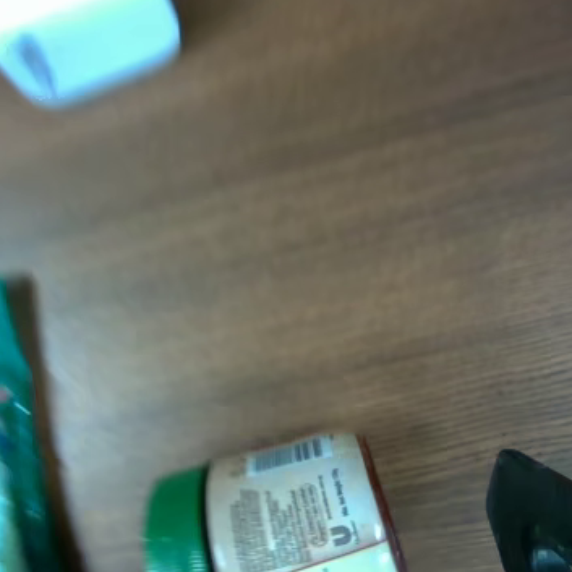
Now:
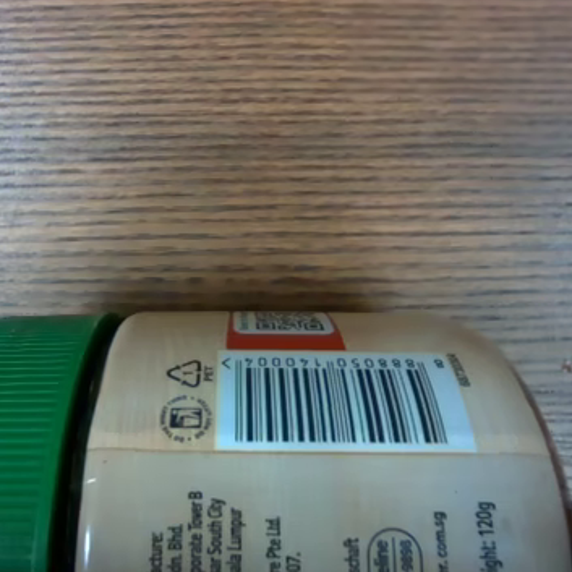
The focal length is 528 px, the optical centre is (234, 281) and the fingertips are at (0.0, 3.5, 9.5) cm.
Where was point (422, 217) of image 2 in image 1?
[358, 398]
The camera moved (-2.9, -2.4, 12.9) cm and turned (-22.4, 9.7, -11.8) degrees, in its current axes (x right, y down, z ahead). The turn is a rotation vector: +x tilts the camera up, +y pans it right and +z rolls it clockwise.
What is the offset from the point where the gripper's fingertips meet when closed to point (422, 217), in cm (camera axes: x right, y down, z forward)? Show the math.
Same point in image 1: (358, 398)
Lens distortion: small
Corrected for the turn = (358, 398) rotated by (22.4, -9.7, 11.8) degrees = (260, 203)
Parallax in x = 260 - 422 = -162 px
Pixels from centre = 260 - 234 = 26 px
Depth = (focal length · move right - pixels from centre · move ahead) / parallax = (528 · (-2.9) - 26 · 12.9) / (-162) = (-1531.2 - 335.4) / (-162) = -1866.6 / (-162) = 11.5 cm
Right of the camera = (x - centre x) · depth / focal length = (422 - 234) · 11.5 / 528 = 4.1 cm
Down from the camera = (y - centre y) · depth / focal length = (217 - 281) · 11.5 / 528 = -1.4 cm
Offset = (right, down, depth) - fingertips = (4.1, -1.4, 11.5) - (0.0, 3.5, 9.5) = (4.1, -4.9, 2.0) cm
Between the fingers? no
